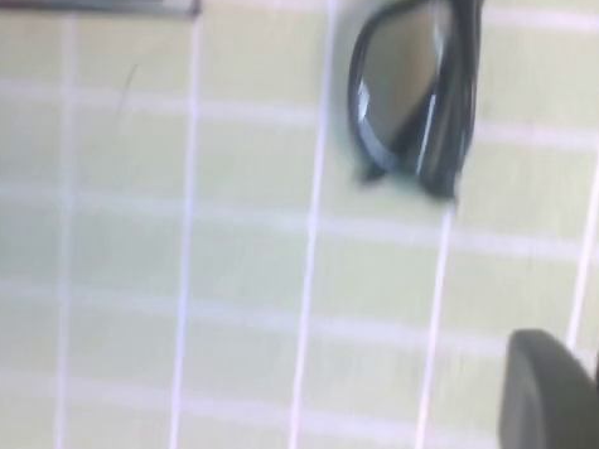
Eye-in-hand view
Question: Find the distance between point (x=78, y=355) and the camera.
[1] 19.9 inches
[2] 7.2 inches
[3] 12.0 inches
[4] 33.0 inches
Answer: 3

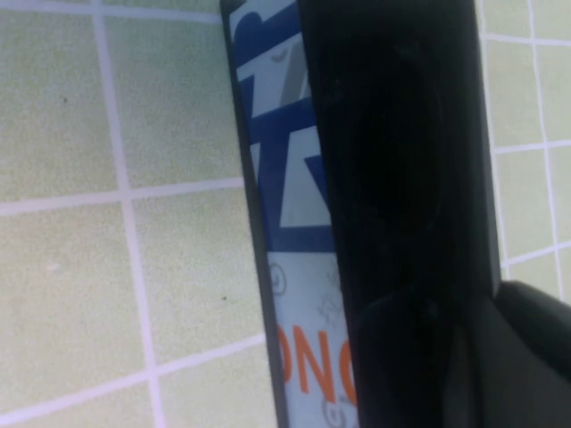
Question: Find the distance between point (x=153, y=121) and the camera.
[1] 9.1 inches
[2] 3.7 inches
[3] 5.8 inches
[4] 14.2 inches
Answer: 3

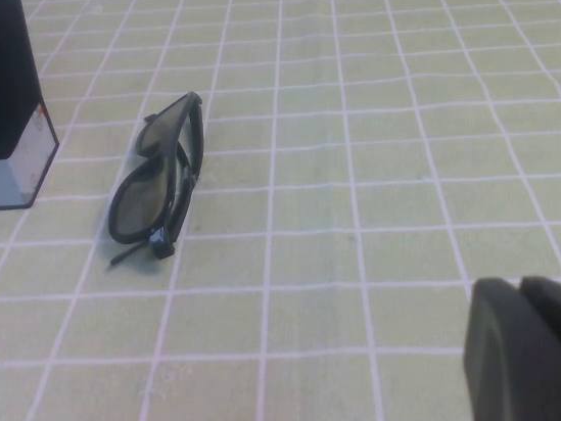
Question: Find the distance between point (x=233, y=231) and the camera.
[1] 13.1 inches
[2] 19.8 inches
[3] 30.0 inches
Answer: 1

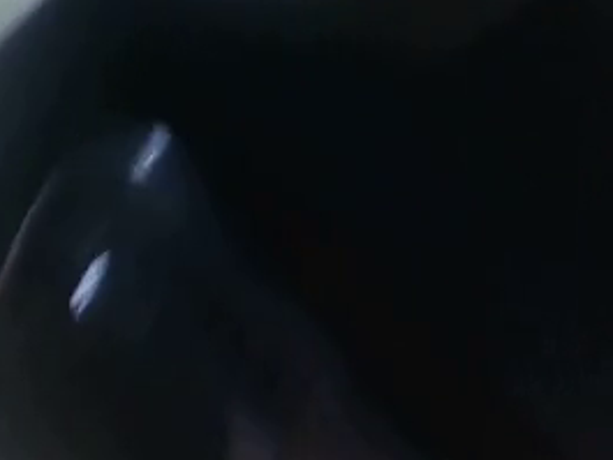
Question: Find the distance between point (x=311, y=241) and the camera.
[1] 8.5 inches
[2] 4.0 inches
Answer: 1

